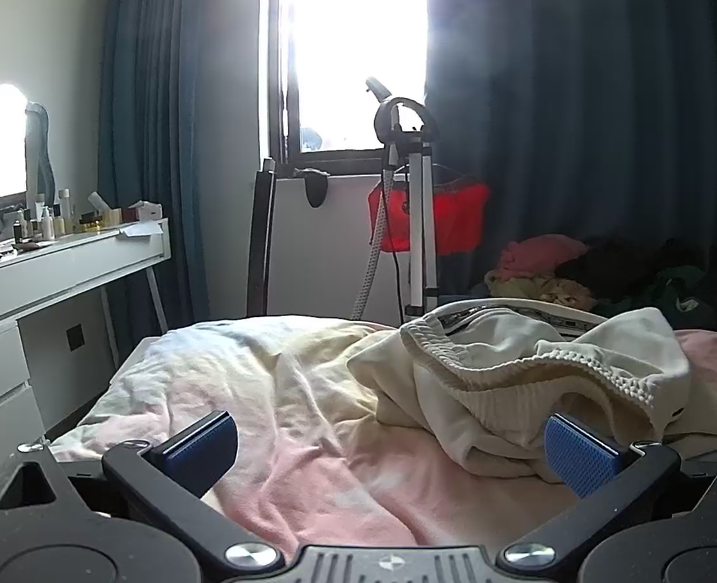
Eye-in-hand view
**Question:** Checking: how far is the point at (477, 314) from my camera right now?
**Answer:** around 0.54 metres

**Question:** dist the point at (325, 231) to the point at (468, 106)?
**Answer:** around 0.78 metres

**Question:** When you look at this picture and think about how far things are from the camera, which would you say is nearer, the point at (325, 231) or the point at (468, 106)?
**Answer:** the point at (468, 106)

